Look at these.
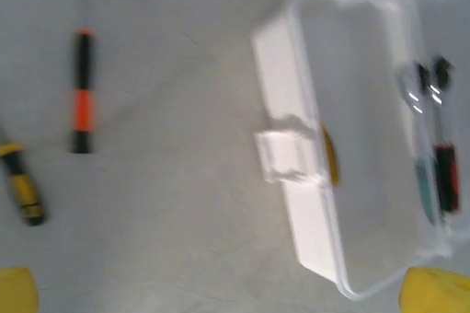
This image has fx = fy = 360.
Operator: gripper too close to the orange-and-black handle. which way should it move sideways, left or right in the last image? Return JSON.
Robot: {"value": "right"}
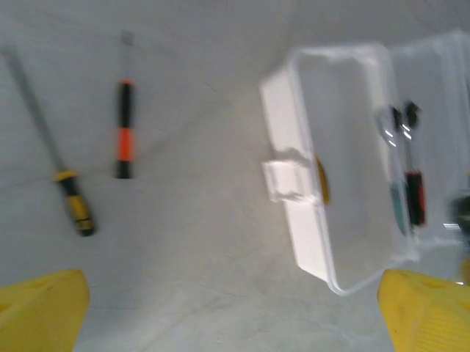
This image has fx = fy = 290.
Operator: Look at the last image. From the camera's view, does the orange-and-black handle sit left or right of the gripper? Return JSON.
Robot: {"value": "left"}
